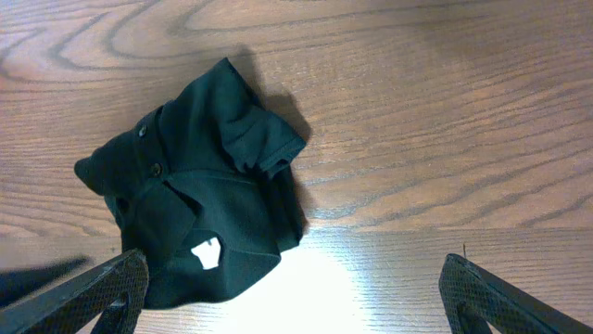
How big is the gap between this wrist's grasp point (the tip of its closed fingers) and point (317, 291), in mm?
233

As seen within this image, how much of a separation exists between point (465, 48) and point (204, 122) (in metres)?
0.249

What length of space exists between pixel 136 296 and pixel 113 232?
0.344 m

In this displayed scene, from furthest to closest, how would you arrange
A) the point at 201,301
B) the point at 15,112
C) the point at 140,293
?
the point at 15,112 → the point at 201,301 → the point at 140,293

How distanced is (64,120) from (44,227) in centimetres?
15.1

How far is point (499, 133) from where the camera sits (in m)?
0.265

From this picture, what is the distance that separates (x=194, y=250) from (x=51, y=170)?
0.266 meters

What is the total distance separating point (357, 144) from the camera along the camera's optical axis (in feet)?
0.979

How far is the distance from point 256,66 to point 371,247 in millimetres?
224

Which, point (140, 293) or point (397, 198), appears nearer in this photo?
point (140, 293)

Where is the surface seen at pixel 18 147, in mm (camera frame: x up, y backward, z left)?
(25, -426, 394)

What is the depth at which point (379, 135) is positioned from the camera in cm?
29.3

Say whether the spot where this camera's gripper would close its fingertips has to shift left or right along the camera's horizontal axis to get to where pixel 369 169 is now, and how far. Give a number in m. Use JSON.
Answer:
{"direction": "right", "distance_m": 0.074}

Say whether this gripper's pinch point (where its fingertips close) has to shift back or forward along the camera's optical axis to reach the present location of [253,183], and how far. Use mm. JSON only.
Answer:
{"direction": "forward", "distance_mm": 184}

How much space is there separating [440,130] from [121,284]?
0.276m

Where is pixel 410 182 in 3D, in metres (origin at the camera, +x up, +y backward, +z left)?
(-0.016, -0.284, -0.110)

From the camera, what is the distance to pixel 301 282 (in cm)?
31.1

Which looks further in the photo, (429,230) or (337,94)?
(337,94)

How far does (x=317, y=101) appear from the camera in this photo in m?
0.310

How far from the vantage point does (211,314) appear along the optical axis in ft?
1.112

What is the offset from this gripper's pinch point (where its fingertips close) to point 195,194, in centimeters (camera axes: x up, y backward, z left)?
(0.9, -18.0, 9.0)

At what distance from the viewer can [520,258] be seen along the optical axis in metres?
0.259

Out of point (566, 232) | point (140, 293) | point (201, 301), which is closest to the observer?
point (140, 293)

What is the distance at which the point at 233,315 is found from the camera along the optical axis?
0.331 meters

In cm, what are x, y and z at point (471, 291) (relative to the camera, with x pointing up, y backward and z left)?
(-3.4, -7.9, -4.7)

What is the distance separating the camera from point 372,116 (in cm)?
29.5
